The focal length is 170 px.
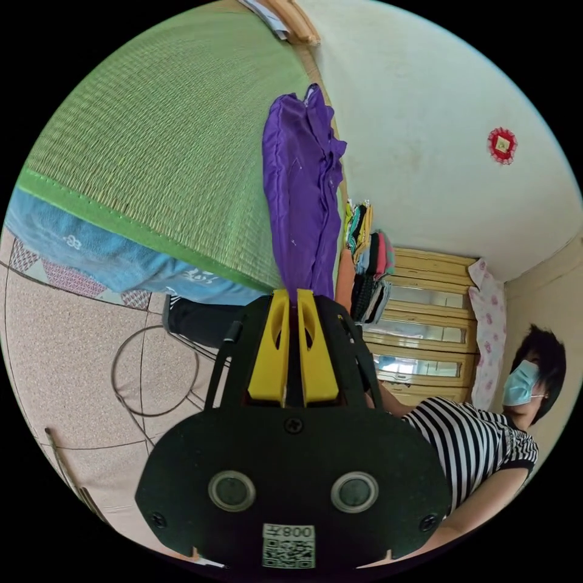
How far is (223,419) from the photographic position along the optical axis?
4.8cm

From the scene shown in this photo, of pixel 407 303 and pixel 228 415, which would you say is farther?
pixel 407 303

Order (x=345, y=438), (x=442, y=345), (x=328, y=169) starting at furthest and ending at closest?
1. (x=442, y=345)
2. (x=328, y=169)
3. (x=345, y=438)

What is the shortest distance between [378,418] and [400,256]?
217.8 centimetres

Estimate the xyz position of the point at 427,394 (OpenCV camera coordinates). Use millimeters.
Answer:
(1490, 1064, 1373)

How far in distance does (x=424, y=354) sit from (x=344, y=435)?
2.12 metres

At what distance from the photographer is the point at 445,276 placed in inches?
61.02

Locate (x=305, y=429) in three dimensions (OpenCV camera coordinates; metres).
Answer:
(0.004, 0.043, 0.046)

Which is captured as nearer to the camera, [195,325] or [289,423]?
[289,423]

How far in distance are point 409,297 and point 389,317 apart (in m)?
0.33

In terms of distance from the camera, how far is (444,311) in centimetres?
150.6

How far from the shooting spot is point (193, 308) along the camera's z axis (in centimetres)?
51.2

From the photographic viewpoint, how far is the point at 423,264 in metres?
1.66

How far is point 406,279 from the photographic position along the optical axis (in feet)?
5.57

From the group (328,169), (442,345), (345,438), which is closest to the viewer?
(345,438)

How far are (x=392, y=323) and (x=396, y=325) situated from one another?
0.06 meters

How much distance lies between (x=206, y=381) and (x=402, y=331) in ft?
6.14

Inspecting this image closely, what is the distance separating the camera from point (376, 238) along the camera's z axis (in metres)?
1.46

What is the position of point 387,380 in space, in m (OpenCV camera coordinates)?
(1.010, 0.884, 1.570)

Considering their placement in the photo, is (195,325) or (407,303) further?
(407,303)

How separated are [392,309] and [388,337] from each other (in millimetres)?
305

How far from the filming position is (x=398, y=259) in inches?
69.40

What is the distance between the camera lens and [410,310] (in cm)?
163.4
